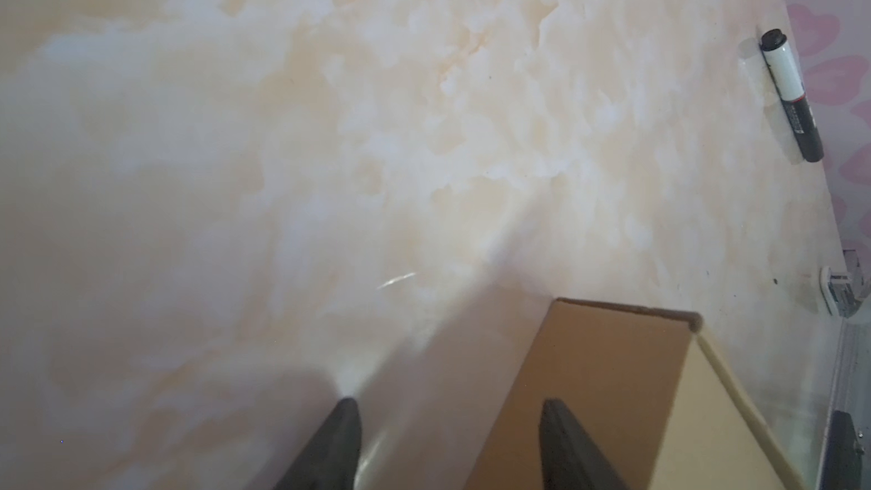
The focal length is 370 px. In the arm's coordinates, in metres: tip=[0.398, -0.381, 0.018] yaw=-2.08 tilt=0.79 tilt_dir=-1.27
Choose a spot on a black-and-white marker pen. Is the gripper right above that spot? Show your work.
Black-and-white marker pen: at (775, 46)
Going straight down, the gripper lands at: (407, 397)
Gap right in the picture ≈ 0.340 m
Gap up in the picture ≈ 0.189 m
Picture right, in the arm's axes = (cos(yaw), sin(yaw)) = (cos(-2.08), sin(-2.08)) = (-0.487, -0.873)
Picture up, in the arm's axes = (-sin(yaw), cos(yaw)) = (0.873, -0.487)
Move = gap right × picture right + gap up × picture up = 0.340 × (-0.487, -0.873) + 0.189 × (0.873, -0.487) = (-0.001, -0.389) m
Target = tip + move = (0.398, -0.381) + (-0.001, -0.389) = (0.397, -0.770) m
Distance to move = √((-0.001)² + (-0.389)²) = 0.389 m
Lined up (within 0.02 m)? 0.389 ≥ 0.02, so no
